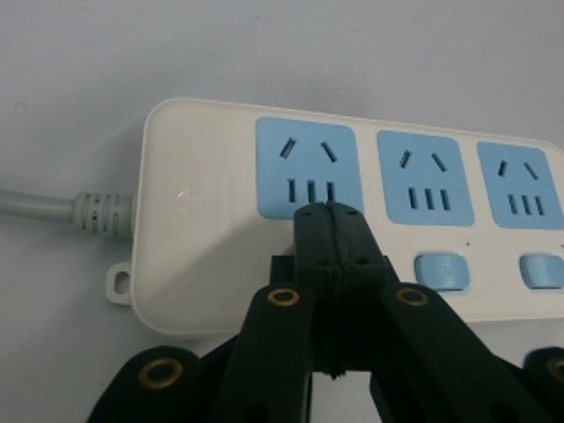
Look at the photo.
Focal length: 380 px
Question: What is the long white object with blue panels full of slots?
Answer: A power strip

Question: how far away is the strip seen at x=200, y=219 from the camera in this shot
[m] No need to be exact.
Answer: ~0.11 m

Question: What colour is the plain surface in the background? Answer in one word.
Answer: Grey

Question: hey which is further back, pixel x=267, y=67 or pixel x=43, y=221
Answer: pixel x=267, y=67

Question: Which is the closer of the two, pixel x=161, y=187 or pixel x=557, y=247?
Answer: pixel x=161, y=187

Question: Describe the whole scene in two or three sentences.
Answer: A white power strip with blue socket panels and blue switches lies on a plain, pale grey surface, with its cord running off to the left. A black two-fingered gripper reaches in from the bottom of the view, its closed tips in front of the strip. The right end of the strip is cut off by the edge of the photo.

Question: Would pixel x=418, y=281 be more than 0.05 m from the camera in this shot?
Answer: yep

